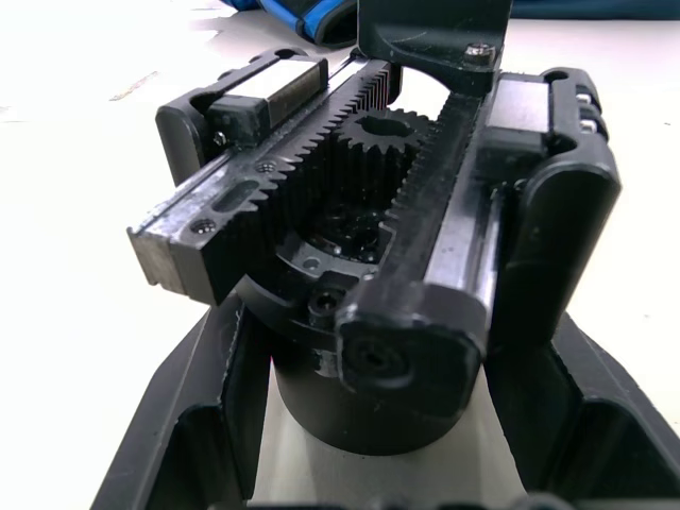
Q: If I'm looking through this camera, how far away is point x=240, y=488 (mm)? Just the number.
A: 64
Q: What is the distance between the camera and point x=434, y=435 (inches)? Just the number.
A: 3.4
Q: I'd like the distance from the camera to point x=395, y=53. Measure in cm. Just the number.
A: 7.8
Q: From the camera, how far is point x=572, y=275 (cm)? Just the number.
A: 5.5
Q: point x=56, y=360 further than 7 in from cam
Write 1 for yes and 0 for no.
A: 0
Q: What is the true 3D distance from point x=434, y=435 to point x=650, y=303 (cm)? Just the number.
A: 7.6
